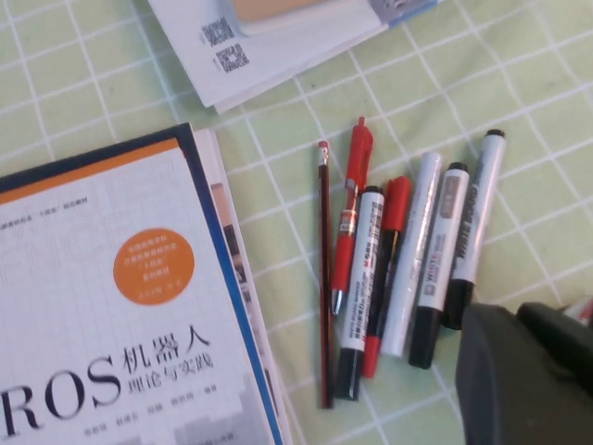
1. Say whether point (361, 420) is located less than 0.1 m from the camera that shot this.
no
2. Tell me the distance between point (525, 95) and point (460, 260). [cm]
14.4 cm
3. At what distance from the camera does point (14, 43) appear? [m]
0.454 m
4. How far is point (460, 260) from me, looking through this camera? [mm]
371 mm
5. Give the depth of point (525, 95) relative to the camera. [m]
0.420 m
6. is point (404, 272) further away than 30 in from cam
no
